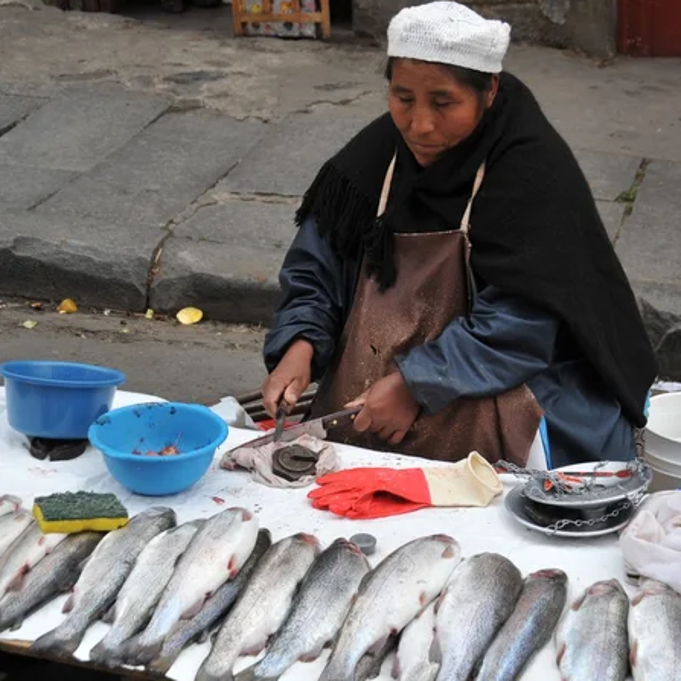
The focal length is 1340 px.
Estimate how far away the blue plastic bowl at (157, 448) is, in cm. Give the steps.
Opposite edges: (88, 437), (227, 437)
Real size ≈ 35.8 cm
Apparent size = 227 − 88 = 139 px
Depth = focal length × real size ÷ apparent size = 1340 × 35.8 ÷ 139 = 345.1 cm
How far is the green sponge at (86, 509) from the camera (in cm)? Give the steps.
Opposite edges: (33, 515), (126, 509)
Real size ≈ 21.8 cm
Apparent size = √((126 − 33)² + (515 − 509)²) = 93 px
Depth = focal length × real size ÷ apparent size = 1340 × 21.8 ÷ 93 = 314.1 cm
